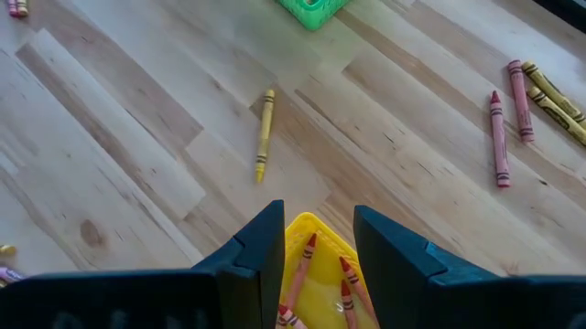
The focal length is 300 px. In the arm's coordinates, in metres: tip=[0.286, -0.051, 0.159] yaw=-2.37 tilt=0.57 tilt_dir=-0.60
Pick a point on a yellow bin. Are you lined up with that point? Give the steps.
Yellow bin: pixel (318, 309)
Spot straight below the gripper: (332, 220)
Offset right in the picture ≈ -0.014 m
Offset up in the picture ≈ -0.077 m
Picture right, in the arm's axes = (cos(yaw), sin(yaw)) = (cos(-2.37), sin(-2.37)) = (-0.717, -0.697)
Picture up, in the arm's axes = (-sin(yaw), cos(yaw)) = (0.697, -0.717)
Move = offset right * picture right + offset up * picture up = -0.014 * (-0.717, -0.697) + (-0.077) * (0.697, -0.717) = (-0.044, 0.065) m
New position = tip + move = (0.286, -0.051) + (-0.044, 0.065) = (0.242, 0.014) m
Length of the move = sqrt((-0.044)^2 + 0.065^2) = 0.078 m
Lined up (within 0.02 m)? 0.078 >= 0.02, so no
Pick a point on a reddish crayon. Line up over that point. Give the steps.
Reddish crayon: pixel (515, 71)
Spot straight below the gripper: (332, 220)
Offset right in the picture ≈ 0.176 m
Offset up in the picture ≈ 0.138 m
Picture right, in the arm's axes = (cos(yaw), sin(yaw)) = (cos(-2.37), sin(-2.37)) = (-0.717, -0.697)
Picture up, in the arm's axes = (-sin(yaw), cos(yaw)) = (0.697, -0.717)
Move = offset right * picture right + offset up * picture up = 0.176 * (-0.717, -0.697) + 0.138 * (0.697, -0.717) = (-0.030, -0.222) m
New position = tip + move = (0.286, -0.051) + (-0.030, -0.222) = (0.256, -0.273) m
Length of the move = sqrt((-0.030)^2 + (-0.222)^2) = 0.224 m
Lined up already (within 0.02 m)? 0.224 >= 0.02, so no
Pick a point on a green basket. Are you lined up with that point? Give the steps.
Green basket: pixel (312, 14)
Spot straight below the gripper: (332, 220)
Offset right in the picture ≈ -0.013 m
Offset up in the picture ≈ 0.180 m
Picture right, in the arm's axes = (cos(yaw), sin(yaw)) = (cos(-2.37), sin(-2.37)) = (-0.717, -0.697)
Picture up, in the arm's axes = (-sin(yaw), cos(yaw)) = (0.697, -0.717)
Move = offset right * picture right + offset up * picture up = -0.013 * (-0.717, -0.697) + 0.180 * (0.697, -0.717) = (0.135, -0.120) m
New position = tip + move = (0.286, -0.051) + (0.135, -0.120) = (0.421, -0.171) m
Length of the move = sqrt(0.135^2 + (-0.120)^2) = 0.181 m
Lined up (within 0.02 m)? 0.181 >= 0.02, so no
